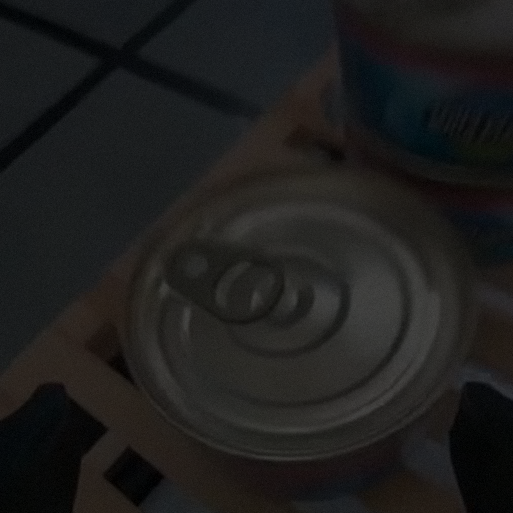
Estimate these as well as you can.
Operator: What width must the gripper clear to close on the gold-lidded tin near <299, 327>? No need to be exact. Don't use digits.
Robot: Seventy-seven millimetres
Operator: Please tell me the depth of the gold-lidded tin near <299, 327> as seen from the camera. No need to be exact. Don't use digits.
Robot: One hundred forty-five millimetres
